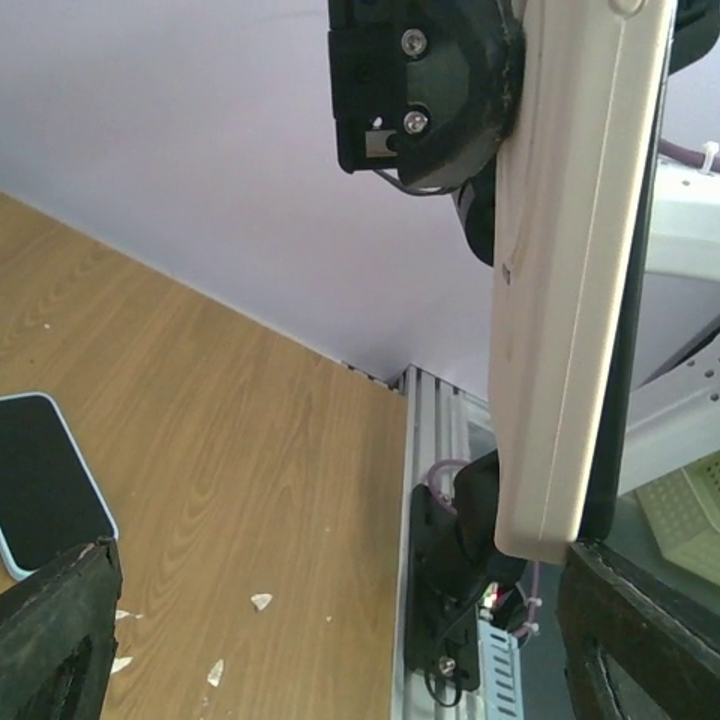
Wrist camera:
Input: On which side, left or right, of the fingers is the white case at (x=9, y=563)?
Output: The answer is left.
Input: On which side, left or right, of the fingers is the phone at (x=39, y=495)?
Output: The answer is left.
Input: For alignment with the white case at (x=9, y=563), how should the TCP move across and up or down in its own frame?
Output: Shift 21.1 cm left and 21.0 cm down.
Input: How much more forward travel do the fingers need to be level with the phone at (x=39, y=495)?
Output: 27.0 cm from the fingertips.
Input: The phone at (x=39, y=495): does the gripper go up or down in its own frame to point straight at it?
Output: Move the gripper down.
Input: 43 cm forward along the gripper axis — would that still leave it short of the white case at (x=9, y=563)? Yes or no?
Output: No.
